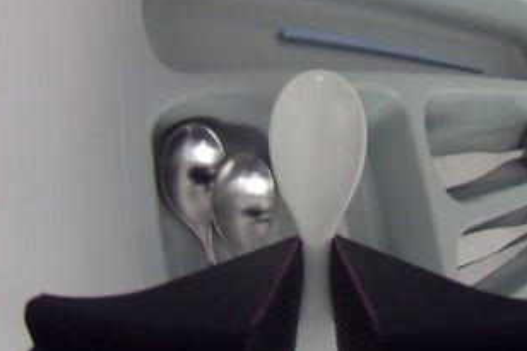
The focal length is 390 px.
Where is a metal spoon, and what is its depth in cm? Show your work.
Location: (243, 194)
Edges: (213, 203), (274, 203)
Size in the image = 274 - 213 = 61 px
Physical size ≈ 2.4 cm
Distance from the camera = focal length · physical size / size in the image = 390 · 2.4 / 61 = 15.3 cm
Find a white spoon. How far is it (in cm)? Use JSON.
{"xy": [327, 163], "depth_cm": 10.8}
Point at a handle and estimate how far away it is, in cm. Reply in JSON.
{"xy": [461, 168], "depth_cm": 23.4}
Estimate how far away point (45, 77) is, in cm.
13.6
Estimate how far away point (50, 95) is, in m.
0.136
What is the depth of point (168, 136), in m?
0.137
